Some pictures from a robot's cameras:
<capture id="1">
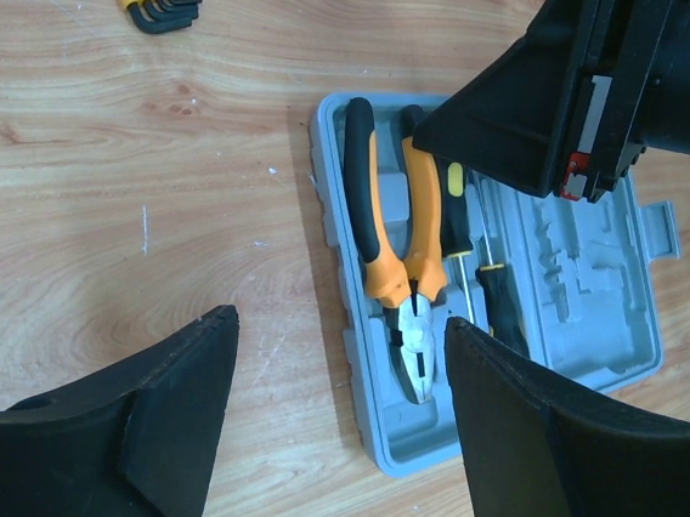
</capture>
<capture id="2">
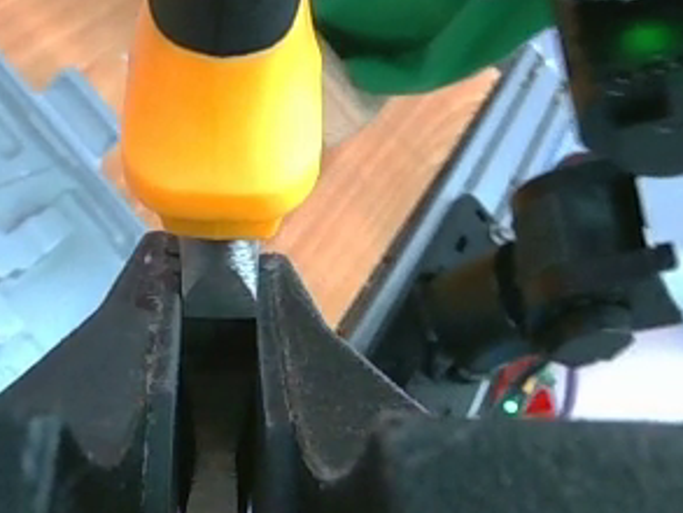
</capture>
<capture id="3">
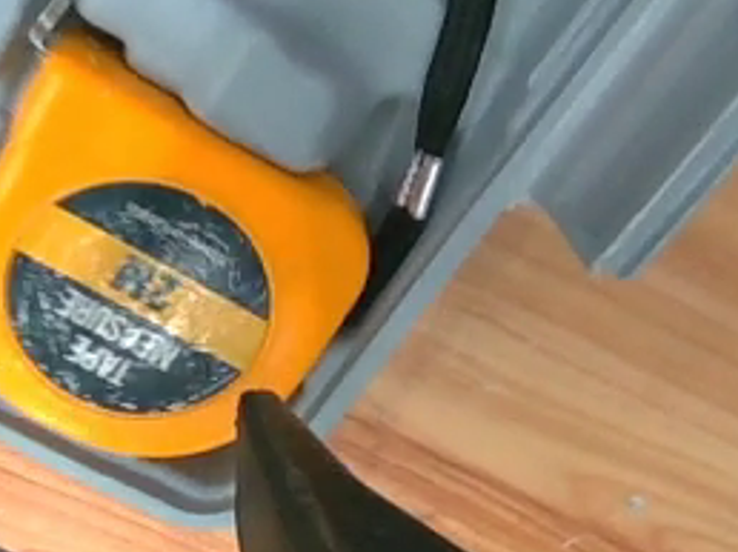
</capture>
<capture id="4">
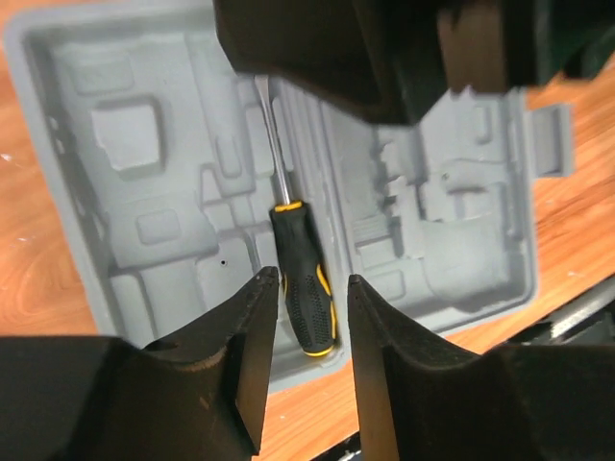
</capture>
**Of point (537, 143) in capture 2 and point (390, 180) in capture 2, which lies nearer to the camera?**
Point (390, 180) in capture 2.

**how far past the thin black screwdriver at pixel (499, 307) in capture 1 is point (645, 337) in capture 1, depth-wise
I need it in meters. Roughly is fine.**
Roughly 0.07 m.

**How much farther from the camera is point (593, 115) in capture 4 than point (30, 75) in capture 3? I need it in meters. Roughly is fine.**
0.10 m.

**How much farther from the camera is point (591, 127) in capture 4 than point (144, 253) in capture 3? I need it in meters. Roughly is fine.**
0.10 m.

